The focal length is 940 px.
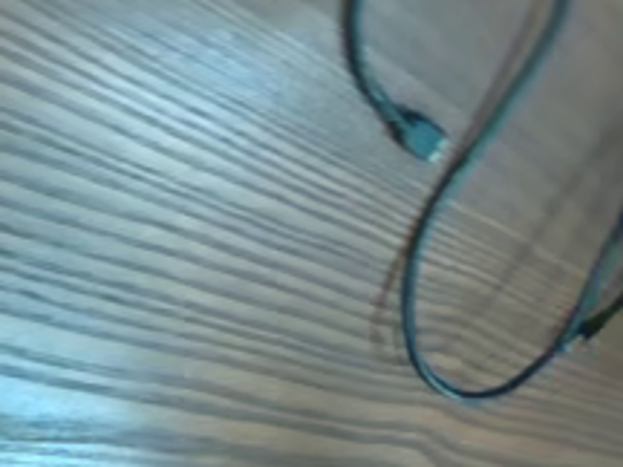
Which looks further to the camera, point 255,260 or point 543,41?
point 543,41

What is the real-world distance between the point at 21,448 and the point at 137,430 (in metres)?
0.053

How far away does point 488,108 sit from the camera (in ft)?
1.454

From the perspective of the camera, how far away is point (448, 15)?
39.6 centimetres

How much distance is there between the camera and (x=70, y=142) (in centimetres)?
29.3

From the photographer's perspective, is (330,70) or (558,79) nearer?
(330,70)

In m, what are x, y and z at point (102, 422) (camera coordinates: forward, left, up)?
(0.360, 0.081, -0.074)

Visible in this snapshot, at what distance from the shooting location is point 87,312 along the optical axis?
32.9cm

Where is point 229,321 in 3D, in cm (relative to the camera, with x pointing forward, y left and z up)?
(38.5, 3.4, -3.5)

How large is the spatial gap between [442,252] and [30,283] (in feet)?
0.733

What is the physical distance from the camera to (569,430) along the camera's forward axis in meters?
0.659

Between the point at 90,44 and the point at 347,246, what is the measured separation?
169 mm

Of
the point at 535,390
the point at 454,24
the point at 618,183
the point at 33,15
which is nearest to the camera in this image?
the point at 33,15

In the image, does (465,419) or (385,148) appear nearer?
(385,148)

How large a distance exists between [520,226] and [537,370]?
117mm

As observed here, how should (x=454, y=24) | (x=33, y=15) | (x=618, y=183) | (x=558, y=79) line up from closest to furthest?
1. (x=33, y=15)
2. (x=454, y=24)
3. (x=558, y=79)
4. (x=618, y=183)

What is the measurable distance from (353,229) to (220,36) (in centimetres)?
12.5

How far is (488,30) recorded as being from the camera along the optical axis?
41.8 cm

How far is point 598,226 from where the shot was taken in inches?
22.08

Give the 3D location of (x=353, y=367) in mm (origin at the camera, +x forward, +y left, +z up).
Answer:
(460, -17, -63)

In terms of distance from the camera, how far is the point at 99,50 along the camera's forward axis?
11.25 inches

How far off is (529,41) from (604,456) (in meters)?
0.378

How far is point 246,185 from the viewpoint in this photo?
1.173 ft
